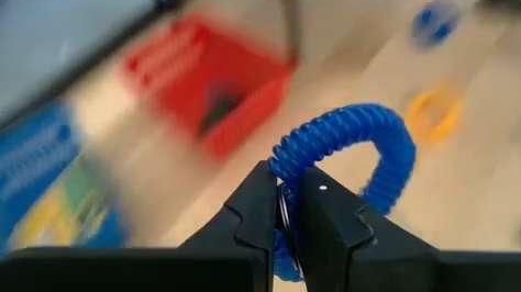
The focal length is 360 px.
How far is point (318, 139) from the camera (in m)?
0.095
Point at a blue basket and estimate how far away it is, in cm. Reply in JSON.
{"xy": [28, 173], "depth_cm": 34.3}
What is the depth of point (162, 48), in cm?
38.7
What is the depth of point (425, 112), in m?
0.323
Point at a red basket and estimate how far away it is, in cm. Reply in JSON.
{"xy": [200, 60], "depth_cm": 41.9}
